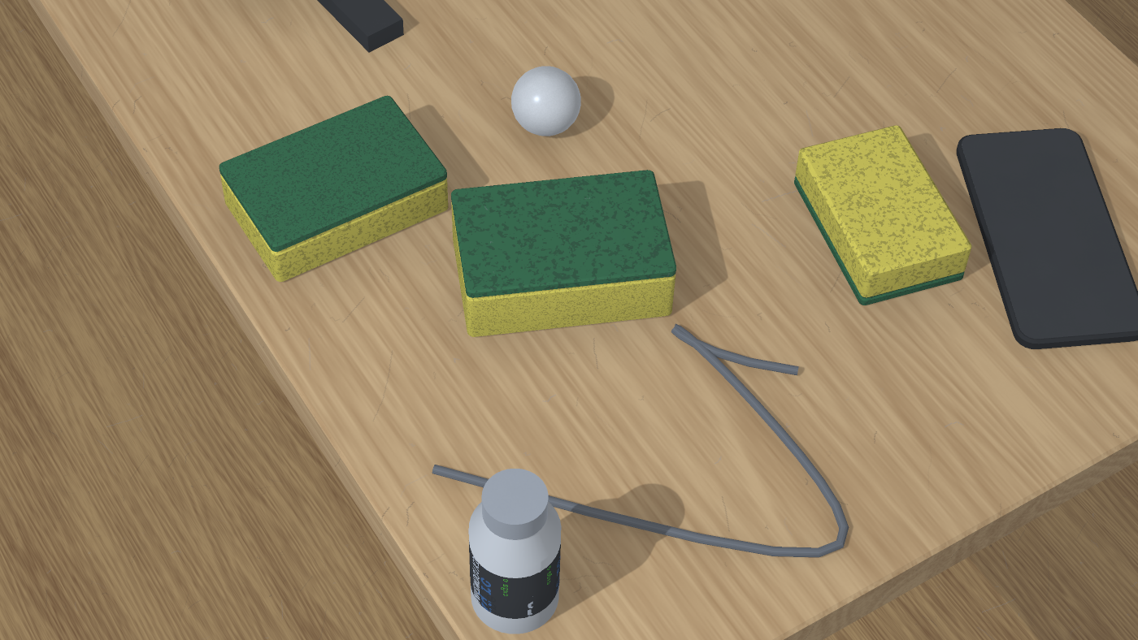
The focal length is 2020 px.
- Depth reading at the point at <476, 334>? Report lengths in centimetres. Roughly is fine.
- 107 cm.
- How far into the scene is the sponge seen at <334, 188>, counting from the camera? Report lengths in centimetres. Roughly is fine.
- 109 cm.
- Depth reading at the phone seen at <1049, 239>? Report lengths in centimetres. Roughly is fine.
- 111 cm.
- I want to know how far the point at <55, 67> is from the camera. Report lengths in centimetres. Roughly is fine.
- 231 cm.
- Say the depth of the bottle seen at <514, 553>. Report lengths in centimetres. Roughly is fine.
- 91 cm.
